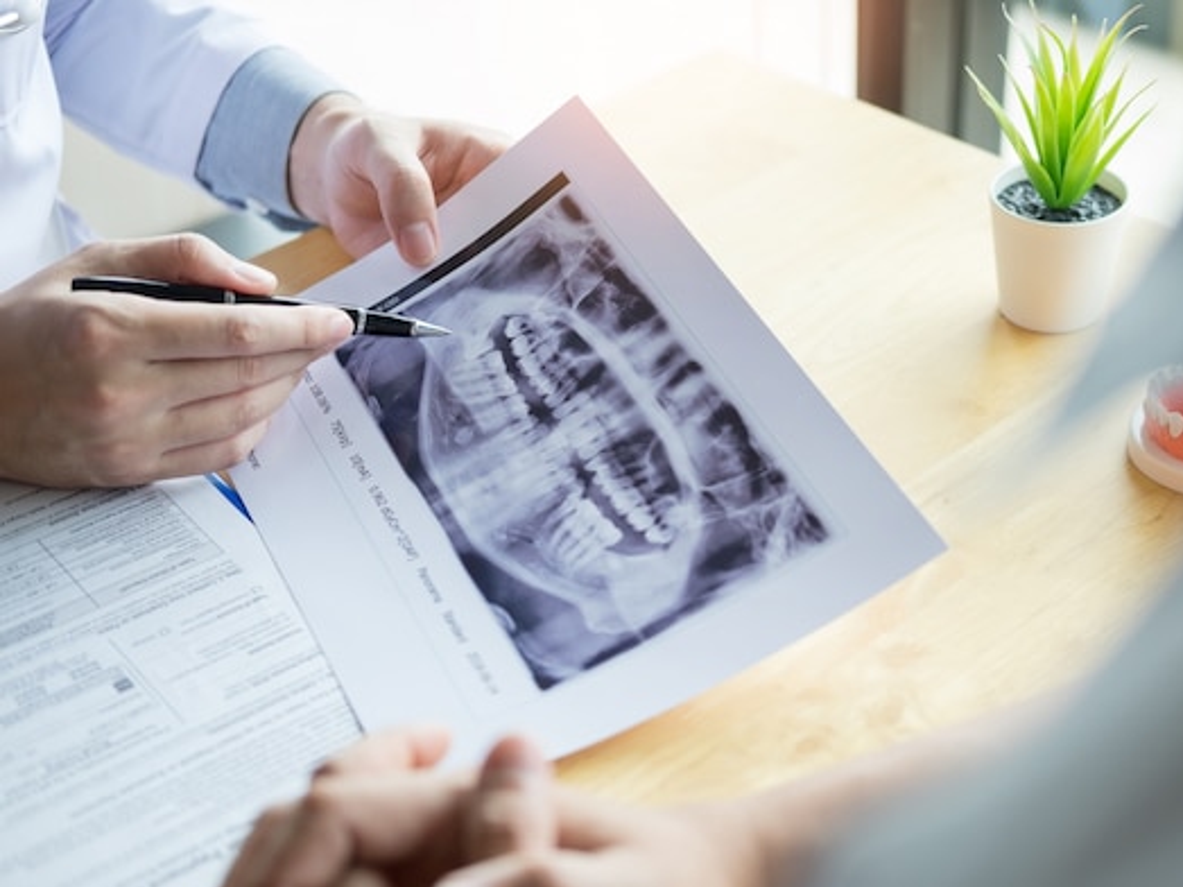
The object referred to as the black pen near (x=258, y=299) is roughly 16 cm long.
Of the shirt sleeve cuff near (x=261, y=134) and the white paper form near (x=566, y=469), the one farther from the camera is the shirt sleeve cuff.
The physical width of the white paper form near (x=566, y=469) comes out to 25 cm.
